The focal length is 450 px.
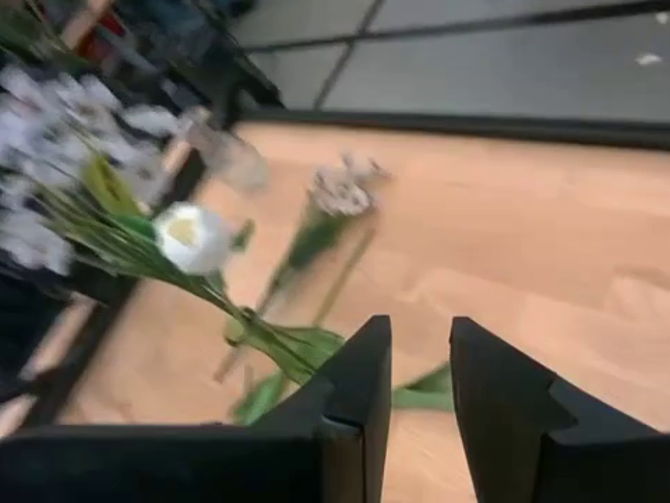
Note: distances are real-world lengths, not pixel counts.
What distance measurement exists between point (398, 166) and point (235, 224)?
28.3 cm

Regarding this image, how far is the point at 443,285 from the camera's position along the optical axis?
1.458 feet

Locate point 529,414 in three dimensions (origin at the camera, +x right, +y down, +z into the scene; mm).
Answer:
(27, 23, 60)

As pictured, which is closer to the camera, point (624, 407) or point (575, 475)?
point (575, 475)

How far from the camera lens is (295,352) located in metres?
0.428

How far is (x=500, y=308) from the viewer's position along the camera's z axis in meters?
0.398

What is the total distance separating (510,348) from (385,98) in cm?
212.1

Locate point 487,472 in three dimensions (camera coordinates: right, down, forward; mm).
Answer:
(27, 39, 76)

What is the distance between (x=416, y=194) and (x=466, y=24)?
180.1cm

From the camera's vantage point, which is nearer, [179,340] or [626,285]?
[626,285]

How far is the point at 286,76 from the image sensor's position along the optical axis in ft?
8.711

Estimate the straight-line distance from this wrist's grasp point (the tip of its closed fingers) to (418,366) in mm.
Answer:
333

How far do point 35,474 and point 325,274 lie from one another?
510 millimetres

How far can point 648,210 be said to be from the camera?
356mm

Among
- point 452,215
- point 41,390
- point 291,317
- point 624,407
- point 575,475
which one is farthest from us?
point 41,390

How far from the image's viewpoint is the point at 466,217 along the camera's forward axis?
463 millimetres

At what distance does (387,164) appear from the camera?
56.6cm

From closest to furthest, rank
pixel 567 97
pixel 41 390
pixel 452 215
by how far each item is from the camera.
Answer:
pixel 452 215, pixel 41 390, pixel 567 97

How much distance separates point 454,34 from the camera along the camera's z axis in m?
1.985

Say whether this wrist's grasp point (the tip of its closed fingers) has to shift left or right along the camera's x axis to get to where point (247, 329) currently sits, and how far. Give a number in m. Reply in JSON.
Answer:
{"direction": "left", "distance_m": 0.096}

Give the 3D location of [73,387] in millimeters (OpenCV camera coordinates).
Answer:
(-419, 220, 764)

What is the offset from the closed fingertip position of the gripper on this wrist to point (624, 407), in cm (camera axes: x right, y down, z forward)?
(19.2, 9.6, 20.1)

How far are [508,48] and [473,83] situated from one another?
195 mm

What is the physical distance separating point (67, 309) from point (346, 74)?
1882 millimetres

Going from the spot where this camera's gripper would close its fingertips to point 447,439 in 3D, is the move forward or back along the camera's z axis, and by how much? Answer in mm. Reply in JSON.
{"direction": "forward", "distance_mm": 269}

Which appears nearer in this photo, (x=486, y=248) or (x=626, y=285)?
(x=626, y=285)

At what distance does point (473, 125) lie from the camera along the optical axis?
0.497m
